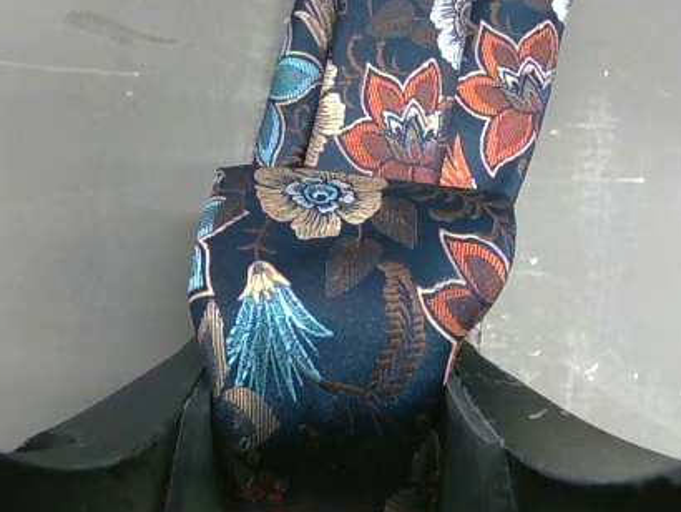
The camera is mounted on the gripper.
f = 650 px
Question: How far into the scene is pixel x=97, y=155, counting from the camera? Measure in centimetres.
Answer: roughly 14.8 cm

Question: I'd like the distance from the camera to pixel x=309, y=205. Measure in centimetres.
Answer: roughly 10.7 cm

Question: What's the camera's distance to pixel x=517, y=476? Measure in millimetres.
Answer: roughly 57 mm

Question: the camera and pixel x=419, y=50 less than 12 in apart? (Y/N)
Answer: Y

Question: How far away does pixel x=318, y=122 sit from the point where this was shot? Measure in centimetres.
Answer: roughly 14.7 cm

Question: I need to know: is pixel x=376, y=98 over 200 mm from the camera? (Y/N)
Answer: N

